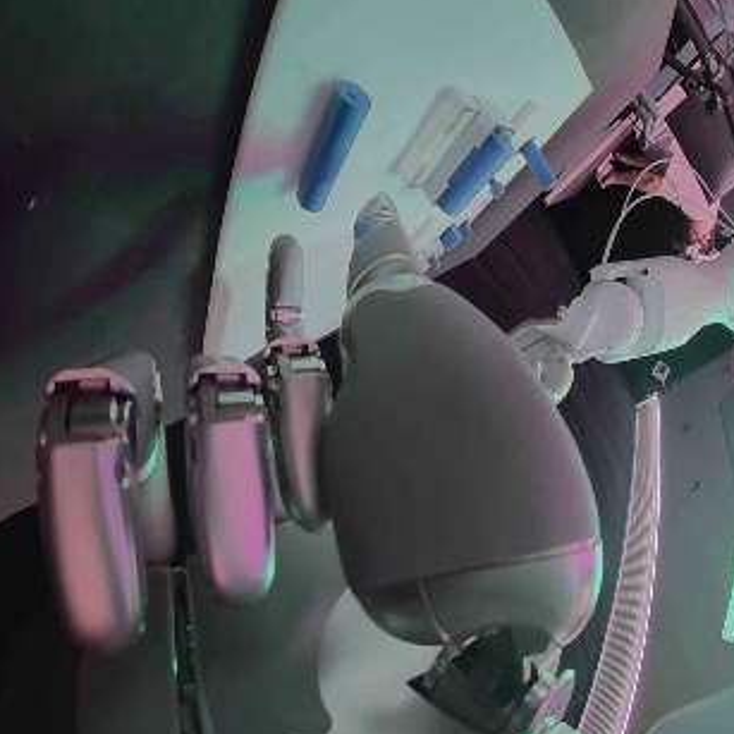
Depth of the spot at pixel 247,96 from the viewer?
About 8.7 cm from the camera.
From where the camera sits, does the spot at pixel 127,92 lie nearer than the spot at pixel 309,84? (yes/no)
Yes.
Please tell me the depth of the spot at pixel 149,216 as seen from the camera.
About 9.9 cm.
